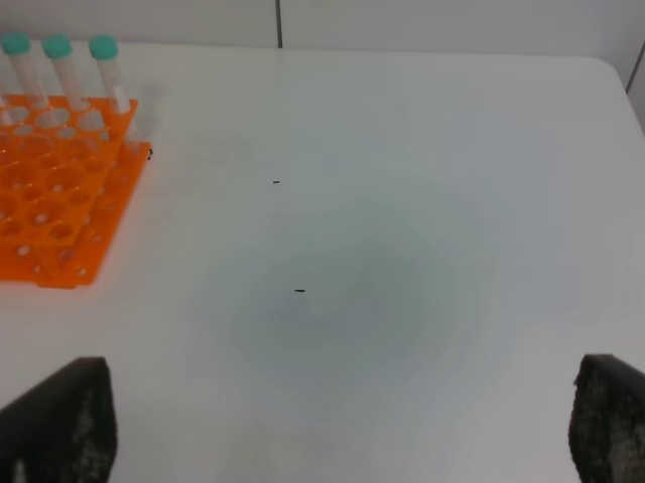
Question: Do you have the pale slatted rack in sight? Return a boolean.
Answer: False

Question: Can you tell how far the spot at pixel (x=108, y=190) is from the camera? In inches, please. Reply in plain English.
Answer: It's 20 inches away.

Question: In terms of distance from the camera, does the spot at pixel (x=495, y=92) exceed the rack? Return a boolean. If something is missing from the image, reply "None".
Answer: True

